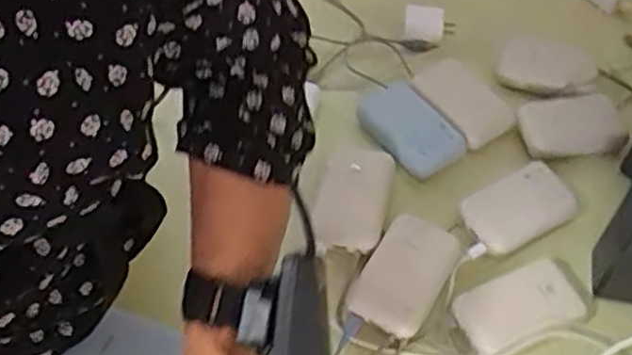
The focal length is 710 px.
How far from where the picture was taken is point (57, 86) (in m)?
0.263

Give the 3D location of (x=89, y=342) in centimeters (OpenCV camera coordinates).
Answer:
(-17.2, 12.6, 55.6)

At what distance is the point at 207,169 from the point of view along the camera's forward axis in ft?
1.327

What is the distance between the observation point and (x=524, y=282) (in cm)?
57.7

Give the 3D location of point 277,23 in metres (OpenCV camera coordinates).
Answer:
(-0.020, -0.083, 0.391)

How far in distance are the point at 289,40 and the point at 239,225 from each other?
0.107 m

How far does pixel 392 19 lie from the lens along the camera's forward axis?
31.84 inches

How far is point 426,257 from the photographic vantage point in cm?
57.6

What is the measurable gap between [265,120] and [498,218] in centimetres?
30.9

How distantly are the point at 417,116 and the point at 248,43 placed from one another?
34.3cm

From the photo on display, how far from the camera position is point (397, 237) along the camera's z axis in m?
0.597

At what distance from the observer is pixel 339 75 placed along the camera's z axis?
0.761 m

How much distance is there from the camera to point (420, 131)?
680 millimetres

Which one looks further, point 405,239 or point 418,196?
point 418,196

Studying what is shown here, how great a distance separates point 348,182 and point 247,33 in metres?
0.296

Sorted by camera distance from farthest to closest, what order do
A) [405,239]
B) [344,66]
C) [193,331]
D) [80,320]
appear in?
[344,66], [405,239], [80,320], [193,331]

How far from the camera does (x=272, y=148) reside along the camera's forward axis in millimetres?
400

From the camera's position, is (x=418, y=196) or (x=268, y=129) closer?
(x=268, y=129)

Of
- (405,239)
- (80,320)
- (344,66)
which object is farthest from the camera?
(344,66)

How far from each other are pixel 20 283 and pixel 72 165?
0.263 feet

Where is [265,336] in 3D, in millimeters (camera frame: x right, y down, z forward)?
(-27, 86, 386)

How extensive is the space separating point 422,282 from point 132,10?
0.346m

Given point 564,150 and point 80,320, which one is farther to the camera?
point 564,150
